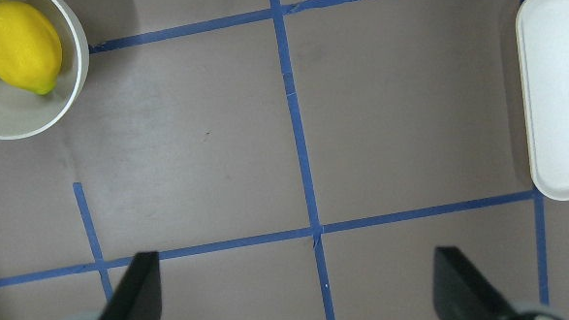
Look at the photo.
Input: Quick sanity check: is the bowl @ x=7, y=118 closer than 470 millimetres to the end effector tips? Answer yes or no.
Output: Yes.
